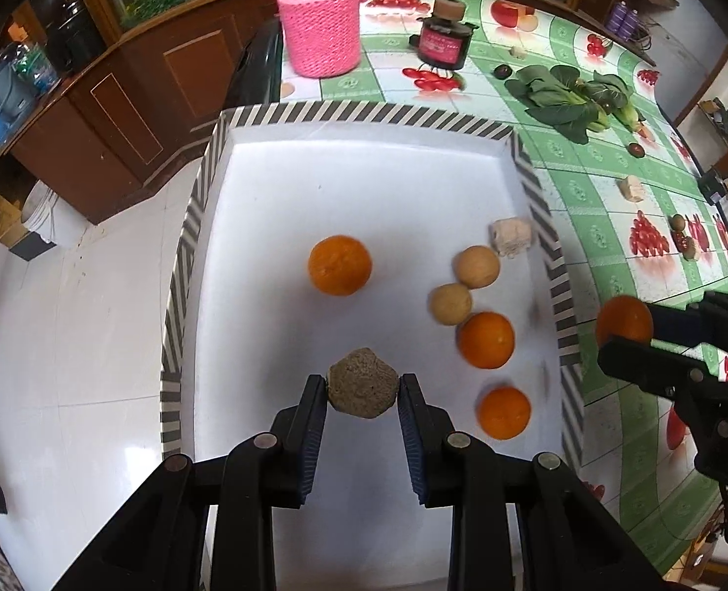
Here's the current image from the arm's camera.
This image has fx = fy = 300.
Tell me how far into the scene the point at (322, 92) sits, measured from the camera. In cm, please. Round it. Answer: Approx. 25 cm.
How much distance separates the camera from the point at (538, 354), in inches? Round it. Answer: Approx. 7 in.
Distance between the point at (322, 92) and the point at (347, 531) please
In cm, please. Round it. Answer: Approx. 36 cm.
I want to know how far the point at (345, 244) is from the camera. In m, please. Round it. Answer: Approx. 0.15 m.
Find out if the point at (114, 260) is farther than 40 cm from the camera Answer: Yes.
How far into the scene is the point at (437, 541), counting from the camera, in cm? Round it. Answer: Approx. 13 cm.
